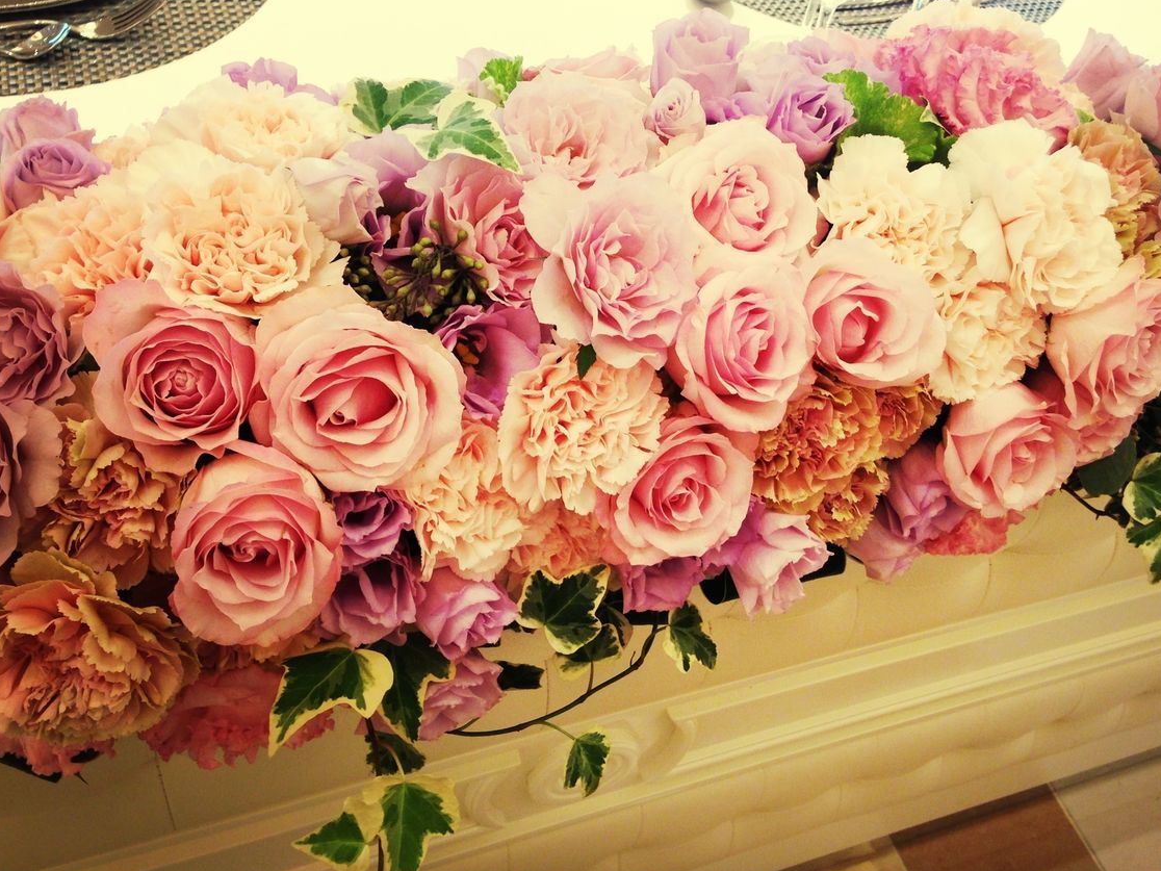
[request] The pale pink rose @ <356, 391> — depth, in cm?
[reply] 48.9 centimeters
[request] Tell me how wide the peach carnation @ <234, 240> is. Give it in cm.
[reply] 7.1 centimeters
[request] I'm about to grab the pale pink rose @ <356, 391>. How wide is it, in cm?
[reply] 7.0 centimeters
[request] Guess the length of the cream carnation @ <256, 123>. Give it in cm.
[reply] 6.7 centimeters
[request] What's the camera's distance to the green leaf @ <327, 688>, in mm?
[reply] 515 millimeters
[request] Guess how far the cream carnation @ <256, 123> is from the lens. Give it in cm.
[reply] 54.2 centimeters
